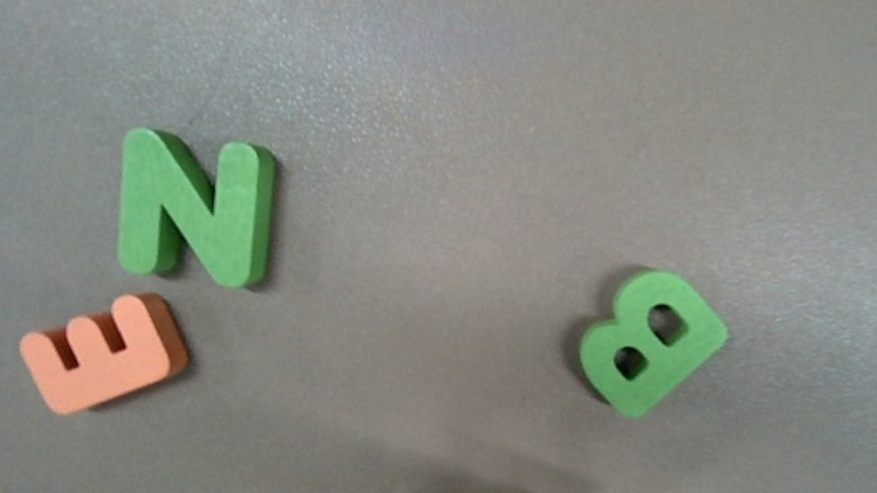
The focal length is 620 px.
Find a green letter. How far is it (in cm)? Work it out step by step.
Pixel: (169, 204)
Edge pixels: (122, 198), (269, 219)
Size in the image = √((269 − 122)² + (219 − 198)²) = 148 px
Physical size ≈ 3.1 cm
Depth = focal length × physical size / size in the image = 620 × 3.1 / 148 = 13.0 cm
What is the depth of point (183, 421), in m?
0.150
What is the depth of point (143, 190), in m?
0.134
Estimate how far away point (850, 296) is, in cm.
14.7
